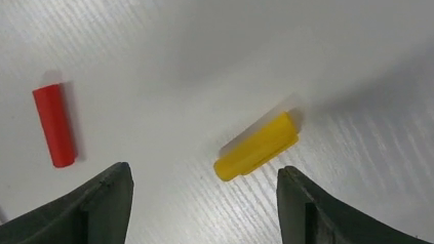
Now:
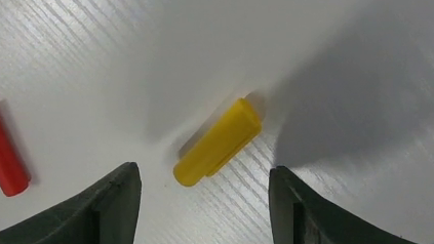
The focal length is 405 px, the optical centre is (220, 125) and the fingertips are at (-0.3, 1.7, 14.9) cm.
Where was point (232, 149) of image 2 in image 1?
[268, 155]
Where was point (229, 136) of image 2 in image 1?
[268, 144]
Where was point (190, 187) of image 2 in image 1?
[225, 182]
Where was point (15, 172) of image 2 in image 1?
[66, 147]
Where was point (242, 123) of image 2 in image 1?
[281, 134]
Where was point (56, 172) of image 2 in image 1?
[101, 152]
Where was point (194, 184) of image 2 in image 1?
[229, 179]
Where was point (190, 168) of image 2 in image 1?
[228, 166]
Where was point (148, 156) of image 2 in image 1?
[191, 149]
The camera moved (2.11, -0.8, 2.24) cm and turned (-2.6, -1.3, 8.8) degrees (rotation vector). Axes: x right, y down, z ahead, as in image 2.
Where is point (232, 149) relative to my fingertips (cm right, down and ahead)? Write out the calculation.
Same point in image 1: (268, 155)
Lens distortion: small
Without the rotation = (268, 155) rotated by (2.6, 1.3, -8.8) degrees = (280, 128)
Shift in x = 280 - 232 = 48 px
Pixels from centre = 280 - 220 = 60 px
Depth = (focal length * move right - pixels from centre * move ahead) / shift = (405 * 2.11 - 60 * 2.24) / 48 = (854.55 - 134.4) / 48 = 720.15 / 48 = 15.0 cm
Right of the camera = (x - centre x) * depth / focal length = (232 - 220) * 15.0 / 405 = 0.4 cm
Down from the camera = (y - centre y) * depth / focal length = (149 - 125) * 15.0 / 405 = 0.9 cm
From the fingertips = (right, down, depth) - fingertips = (0.4, 0.9, 15.0) - (-0.3, 1.7, 14.9) = (0.7, -0.8, 0.1) cm
Is that point where the fingertips would close? maybe
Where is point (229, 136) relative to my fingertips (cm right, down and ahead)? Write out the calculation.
Same point in image 1: (268, 144)
Lens distortion: small
Without the rotation = (268, 144) rotated by (2.6, 1.3, -8.8) degrees = (278, 117)
Shift in x = 278 - 229 = 49 px
Pixels from centre = 278 - 220 = 58 px
Depth = (focal length * move right - pixels from centre * move ahead) / shift = (405 * 2.11 - 58 * 2.24) / 49 = (854.55 - 129.92) / 49 = 724.63 / 49 = 14.8 cm
Right of the camera = (x - centre x) * depth / focal length = (229 - 220) * 14.8 / 405 = 0.3 cm
Down from the camera = (y - centre y) * depth / focal length = (136 - 125) * 14.8 / 405 = 0.4 cm
From the fingertips = (right, down, depth) - fingertips = (0.3, 0.4, 14.8) - (-0.3, 1.7, 14.9) = (0.6, -1.3, -0.1) cm
Is that point where the fingertips would close? maybe
